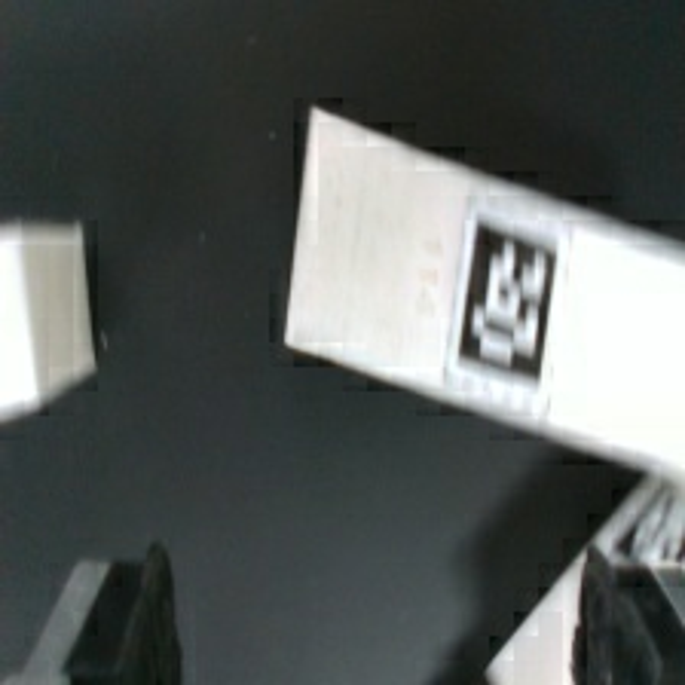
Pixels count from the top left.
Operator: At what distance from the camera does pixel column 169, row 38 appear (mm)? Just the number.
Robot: 127
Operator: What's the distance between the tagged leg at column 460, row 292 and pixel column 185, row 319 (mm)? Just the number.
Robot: 74
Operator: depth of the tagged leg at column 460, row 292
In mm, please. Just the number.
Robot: 106
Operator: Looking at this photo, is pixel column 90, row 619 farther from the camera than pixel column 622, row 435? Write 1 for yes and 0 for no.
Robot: 0
